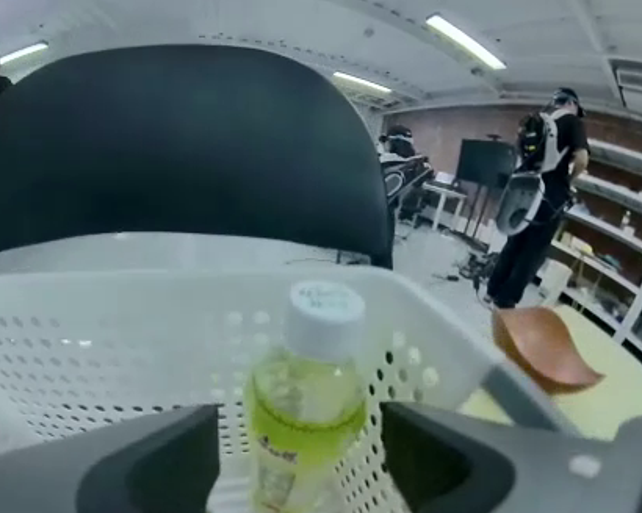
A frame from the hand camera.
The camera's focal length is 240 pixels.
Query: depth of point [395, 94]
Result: 4908 millimeters
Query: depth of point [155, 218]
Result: 157 millimeters
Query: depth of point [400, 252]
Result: 2422 millimeters
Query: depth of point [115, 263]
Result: 1280 millimeters
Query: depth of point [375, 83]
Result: 4258 millimeters
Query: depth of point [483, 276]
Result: 2106 millimeters
